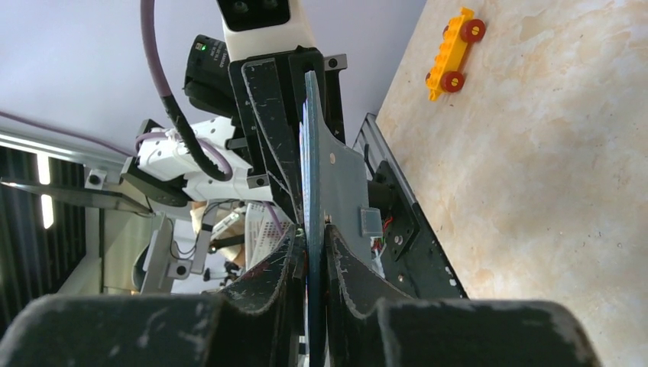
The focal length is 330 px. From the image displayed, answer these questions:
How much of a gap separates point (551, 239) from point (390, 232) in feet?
0.870

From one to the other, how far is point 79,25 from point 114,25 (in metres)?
0.065

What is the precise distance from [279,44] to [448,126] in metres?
0.296

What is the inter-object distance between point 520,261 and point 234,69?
27.6cm

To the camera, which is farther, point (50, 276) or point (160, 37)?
point (50, 276)

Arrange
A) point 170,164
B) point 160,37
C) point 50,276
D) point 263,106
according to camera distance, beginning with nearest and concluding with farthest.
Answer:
point 263,106 → point 170,164 → point 160,37 → point 50,276

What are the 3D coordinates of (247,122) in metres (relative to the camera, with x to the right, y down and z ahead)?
(-0.054, -0.044, 0.230)

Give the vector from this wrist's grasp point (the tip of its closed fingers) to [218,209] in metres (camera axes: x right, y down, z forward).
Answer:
(-0.274, 0.041, 0.723)

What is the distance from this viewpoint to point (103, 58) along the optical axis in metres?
0.660

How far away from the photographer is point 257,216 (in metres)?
0.952

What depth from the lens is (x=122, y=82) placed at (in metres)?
0.688

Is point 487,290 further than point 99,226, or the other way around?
point 99,226

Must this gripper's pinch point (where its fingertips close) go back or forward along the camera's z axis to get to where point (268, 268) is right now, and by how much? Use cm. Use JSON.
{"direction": "back", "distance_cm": 5.7}

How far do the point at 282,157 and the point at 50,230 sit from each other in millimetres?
4114

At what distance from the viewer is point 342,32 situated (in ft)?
2.185

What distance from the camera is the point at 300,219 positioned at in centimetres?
19.7

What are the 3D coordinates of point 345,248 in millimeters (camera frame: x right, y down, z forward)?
(7, 21, 110)

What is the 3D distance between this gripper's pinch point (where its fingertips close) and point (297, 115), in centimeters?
8.8

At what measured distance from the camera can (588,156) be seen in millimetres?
246

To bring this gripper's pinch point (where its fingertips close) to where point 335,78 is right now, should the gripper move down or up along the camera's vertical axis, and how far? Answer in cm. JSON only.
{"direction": "up", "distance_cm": 9.9}

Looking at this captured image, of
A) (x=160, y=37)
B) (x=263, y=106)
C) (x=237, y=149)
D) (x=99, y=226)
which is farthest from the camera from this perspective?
(x=99, y=226)

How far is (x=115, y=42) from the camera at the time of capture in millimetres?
646

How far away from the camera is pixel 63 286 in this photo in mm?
3582

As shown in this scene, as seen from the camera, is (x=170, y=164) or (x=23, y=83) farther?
(x=23, y=83)

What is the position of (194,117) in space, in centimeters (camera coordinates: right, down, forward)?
(-29.1, -15.3, 73.8)

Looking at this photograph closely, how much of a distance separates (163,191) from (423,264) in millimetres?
381

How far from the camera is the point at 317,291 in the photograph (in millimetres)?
104
